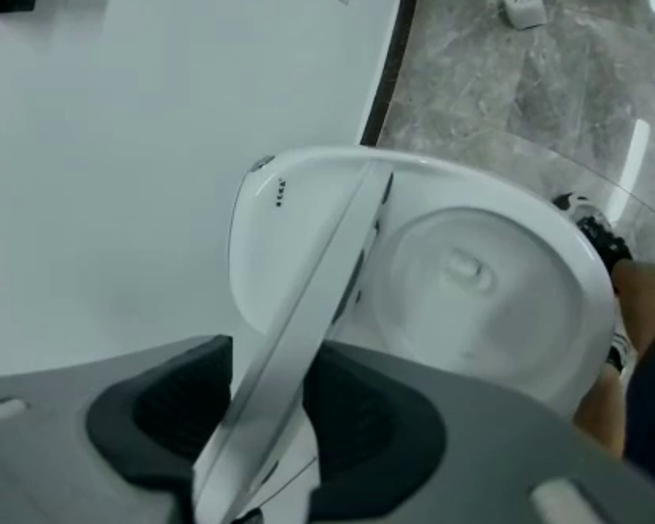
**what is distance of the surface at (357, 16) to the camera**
About 0.499 m

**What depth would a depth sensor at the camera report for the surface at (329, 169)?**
About 0.383 m

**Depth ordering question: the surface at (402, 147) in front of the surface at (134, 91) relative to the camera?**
Nope

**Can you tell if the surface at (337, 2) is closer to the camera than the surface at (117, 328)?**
Yep

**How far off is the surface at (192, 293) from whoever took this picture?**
About 0.753 m

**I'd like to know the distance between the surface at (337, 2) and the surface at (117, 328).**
About 1.239 m

